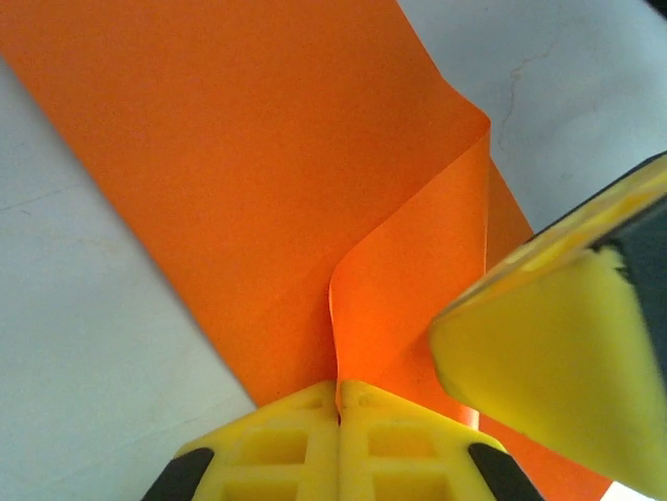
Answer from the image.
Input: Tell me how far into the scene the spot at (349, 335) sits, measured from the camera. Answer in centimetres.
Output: The depth is 9.9 centimetres.
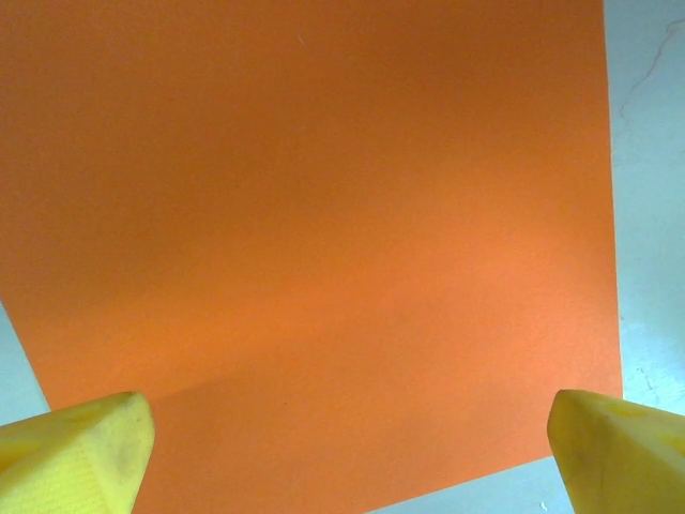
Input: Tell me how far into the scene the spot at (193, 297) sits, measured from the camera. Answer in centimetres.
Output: The depth is 13.2 centimetres.
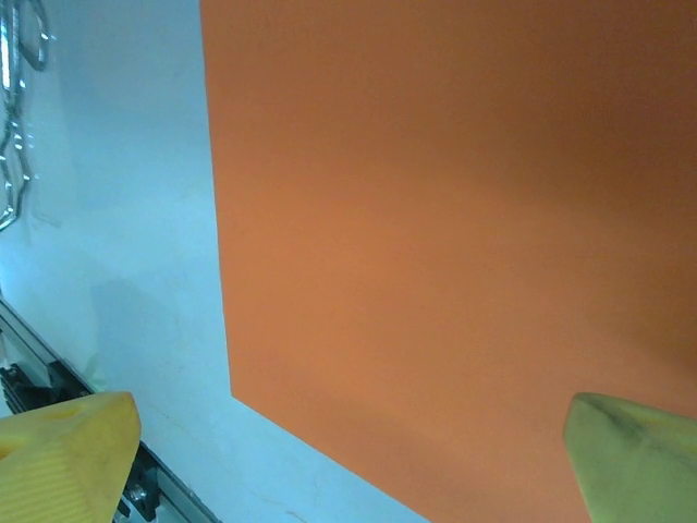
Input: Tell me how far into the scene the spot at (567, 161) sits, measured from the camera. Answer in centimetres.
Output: The depth is 10.6 centimetres.
